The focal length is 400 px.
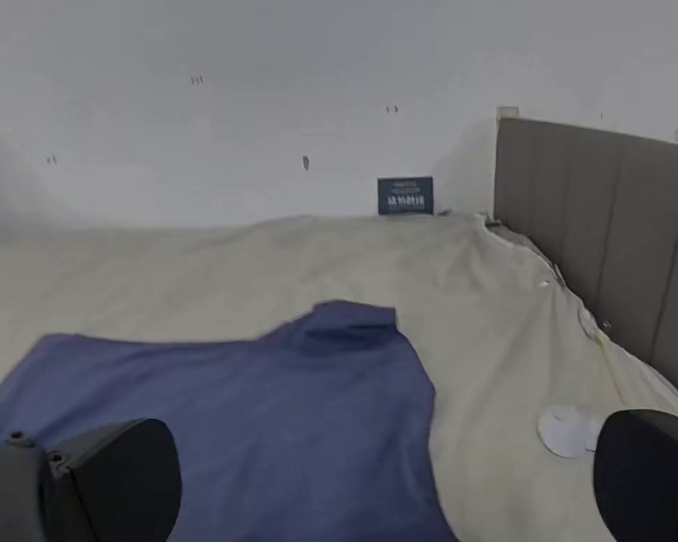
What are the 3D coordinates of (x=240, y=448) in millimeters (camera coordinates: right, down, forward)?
(-117, 204, 433)

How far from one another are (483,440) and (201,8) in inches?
51.83

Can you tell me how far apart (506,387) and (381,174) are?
35.01 inches

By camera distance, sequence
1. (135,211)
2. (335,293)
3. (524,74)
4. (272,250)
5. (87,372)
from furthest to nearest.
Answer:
(135,211), (524,74), (272,250), (335,293), (87,372)

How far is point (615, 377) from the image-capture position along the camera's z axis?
1.386 feet

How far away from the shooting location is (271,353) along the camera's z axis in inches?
23.23

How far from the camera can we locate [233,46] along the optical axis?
3.541 ft

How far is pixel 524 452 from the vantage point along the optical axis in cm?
37.4

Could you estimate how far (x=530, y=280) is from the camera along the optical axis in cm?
68.1

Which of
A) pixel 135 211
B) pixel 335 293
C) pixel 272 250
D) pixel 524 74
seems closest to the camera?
pixel 335 293

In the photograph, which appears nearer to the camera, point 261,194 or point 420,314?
point 420,314

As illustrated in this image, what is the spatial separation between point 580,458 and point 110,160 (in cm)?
148.1

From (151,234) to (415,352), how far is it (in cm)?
97.1

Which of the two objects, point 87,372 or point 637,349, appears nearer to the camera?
point 637,349

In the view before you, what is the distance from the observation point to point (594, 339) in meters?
0.493

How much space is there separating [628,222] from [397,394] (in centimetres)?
40.3

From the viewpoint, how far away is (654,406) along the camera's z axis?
0.353 m

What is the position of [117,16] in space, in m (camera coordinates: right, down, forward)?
(-0.770, -0.804, 1.035)

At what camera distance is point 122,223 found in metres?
1.312

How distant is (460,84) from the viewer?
3.610 ft

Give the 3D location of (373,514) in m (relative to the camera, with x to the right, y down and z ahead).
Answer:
(0.025, 0.229, 0.335)

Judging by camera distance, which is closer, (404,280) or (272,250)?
(404,280)

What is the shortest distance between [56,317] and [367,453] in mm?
666
